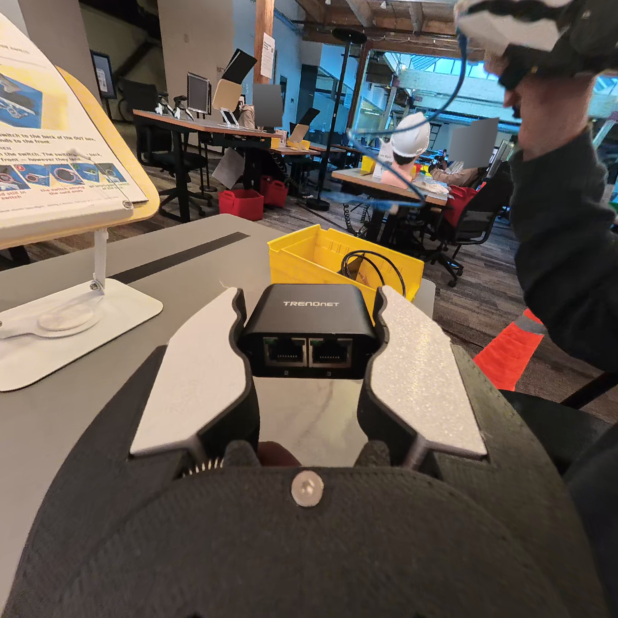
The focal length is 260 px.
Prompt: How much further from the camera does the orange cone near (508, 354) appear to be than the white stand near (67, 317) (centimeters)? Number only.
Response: 86

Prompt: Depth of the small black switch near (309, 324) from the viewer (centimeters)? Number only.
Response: 10

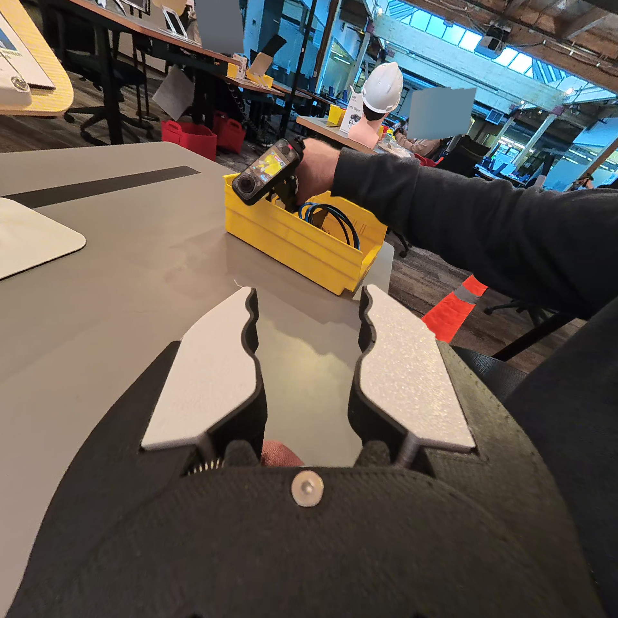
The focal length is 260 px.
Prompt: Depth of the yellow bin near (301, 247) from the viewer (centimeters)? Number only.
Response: 45

